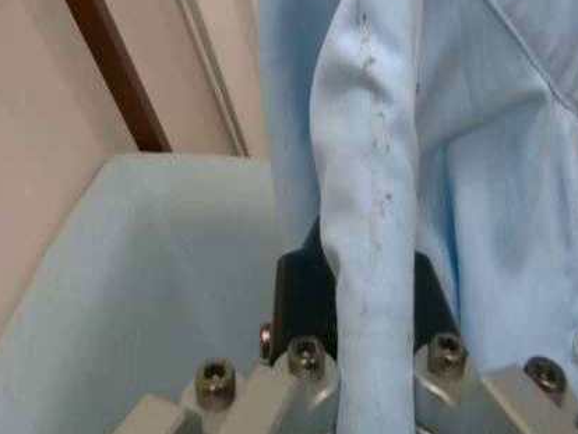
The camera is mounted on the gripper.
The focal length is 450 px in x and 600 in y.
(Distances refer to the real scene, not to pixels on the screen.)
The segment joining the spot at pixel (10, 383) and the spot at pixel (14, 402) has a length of 0.7 in.
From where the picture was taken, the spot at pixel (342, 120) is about 4.4 in away.
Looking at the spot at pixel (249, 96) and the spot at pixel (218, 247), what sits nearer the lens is the spot at pixel (218, 247).
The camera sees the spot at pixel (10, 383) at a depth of 18.2 in.
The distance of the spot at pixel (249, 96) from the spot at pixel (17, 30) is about 27.5 in.
